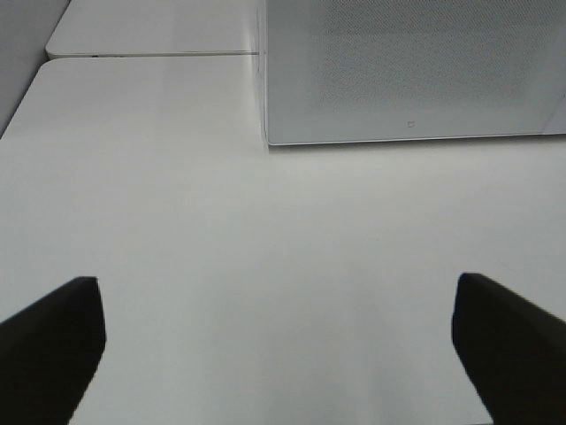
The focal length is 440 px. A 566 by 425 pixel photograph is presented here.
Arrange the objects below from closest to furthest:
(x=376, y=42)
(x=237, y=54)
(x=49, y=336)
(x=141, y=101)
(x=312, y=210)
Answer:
(x=49, y=336) < (x=376, y=42) < (x=312, y=210) < (x=141, y=101) < (x=237, y=54)

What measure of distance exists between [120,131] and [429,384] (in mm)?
443

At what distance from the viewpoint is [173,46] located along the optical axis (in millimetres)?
683

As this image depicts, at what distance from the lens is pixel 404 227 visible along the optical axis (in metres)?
0.446

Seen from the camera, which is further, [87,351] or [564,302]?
[564,302]

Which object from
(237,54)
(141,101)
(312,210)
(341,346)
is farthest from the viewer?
(237,54)

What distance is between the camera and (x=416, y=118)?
492 millimetres

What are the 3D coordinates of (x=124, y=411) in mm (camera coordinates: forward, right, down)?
(335, -119, 165)

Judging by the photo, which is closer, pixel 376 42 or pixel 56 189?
pixel 376 42

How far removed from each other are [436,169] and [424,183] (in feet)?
0.094

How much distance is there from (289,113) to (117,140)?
224 mm

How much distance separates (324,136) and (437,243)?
171 millimetres

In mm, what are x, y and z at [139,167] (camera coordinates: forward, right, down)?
(509, -165, -30)

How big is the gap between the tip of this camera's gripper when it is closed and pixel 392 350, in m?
0.277

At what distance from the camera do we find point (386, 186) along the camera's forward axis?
48.4cm

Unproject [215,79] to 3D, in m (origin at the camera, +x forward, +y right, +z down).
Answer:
(0.625, -0.094, -0.163)

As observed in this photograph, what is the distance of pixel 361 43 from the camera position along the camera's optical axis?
16.49 inches

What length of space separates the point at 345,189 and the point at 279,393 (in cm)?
22.4

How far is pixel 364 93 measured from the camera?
0.462 meters

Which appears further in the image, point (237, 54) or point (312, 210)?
point (237, 54)

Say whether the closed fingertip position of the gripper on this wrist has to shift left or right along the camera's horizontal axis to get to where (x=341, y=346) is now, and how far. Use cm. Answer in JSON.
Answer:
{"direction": "right", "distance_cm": 5.1}

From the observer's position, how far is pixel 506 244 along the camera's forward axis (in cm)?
43.1

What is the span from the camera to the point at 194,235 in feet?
1.454

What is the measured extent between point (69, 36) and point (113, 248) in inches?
17.31

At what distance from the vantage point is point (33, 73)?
0.638 m

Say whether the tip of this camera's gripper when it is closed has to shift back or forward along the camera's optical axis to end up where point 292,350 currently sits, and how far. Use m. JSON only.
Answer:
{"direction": "forward", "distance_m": 0.243}

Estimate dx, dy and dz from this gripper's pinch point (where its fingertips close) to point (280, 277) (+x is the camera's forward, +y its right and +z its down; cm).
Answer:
(28.9, 0.0, 4.8)
